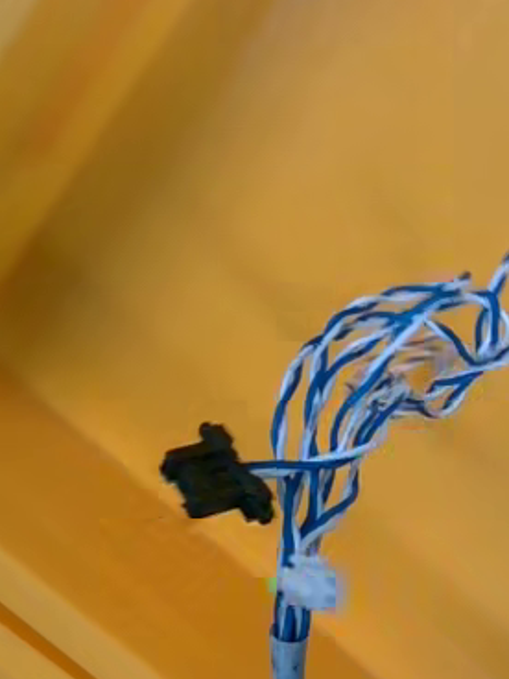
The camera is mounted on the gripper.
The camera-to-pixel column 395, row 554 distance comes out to 0.25m.
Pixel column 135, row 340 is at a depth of 0.25m.
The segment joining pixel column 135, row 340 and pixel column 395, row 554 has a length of 0.12m.
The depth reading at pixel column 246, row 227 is 0.23m.
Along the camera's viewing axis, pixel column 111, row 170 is 0.24m out.
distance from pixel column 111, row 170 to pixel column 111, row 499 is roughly 0.11m
